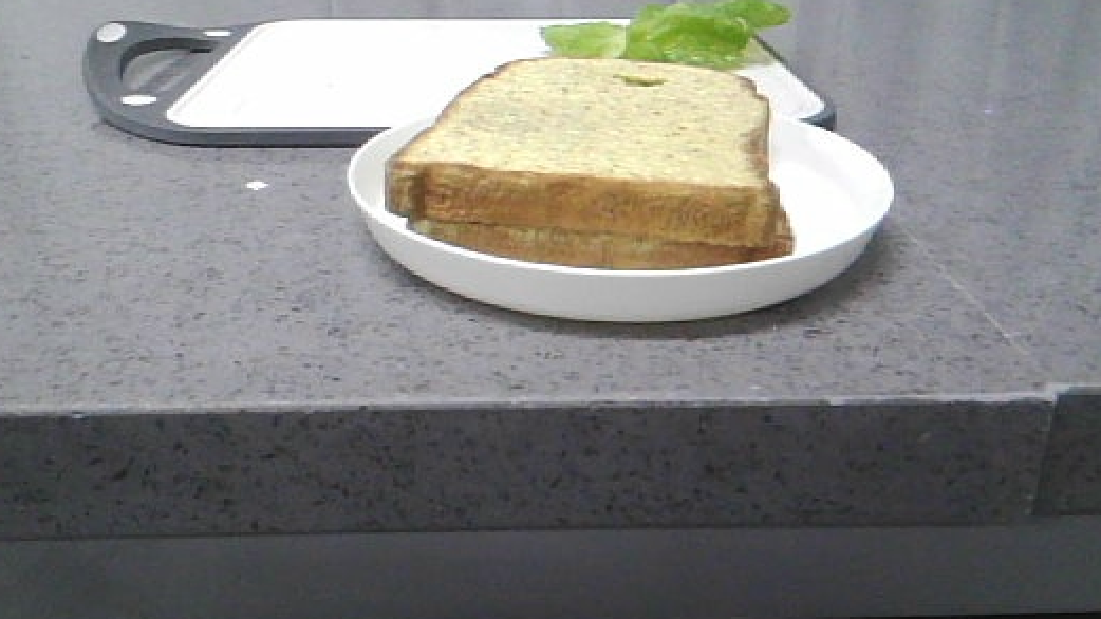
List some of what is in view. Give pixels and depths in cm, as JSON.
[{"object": "green lettuce leaf", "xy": [711, 28], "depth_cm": 54.2}, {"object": "white round plate", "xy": [827, 184], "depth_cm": 38.3}]
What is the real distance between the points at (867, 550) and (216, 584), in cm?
19.2
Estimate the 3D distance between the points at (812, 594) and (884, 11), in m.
0.664
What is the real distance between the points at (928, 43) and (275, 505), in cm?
80.9
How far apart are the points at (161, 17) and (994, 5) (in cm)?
69.0
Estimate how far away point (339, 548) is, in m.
0.301
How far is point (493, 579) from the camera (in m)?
0.307
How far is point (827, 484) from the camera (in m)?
0.273
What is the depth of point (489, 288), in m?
0.294
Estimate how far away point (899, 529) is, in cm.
30.5
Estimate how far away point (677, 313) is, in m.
0.285
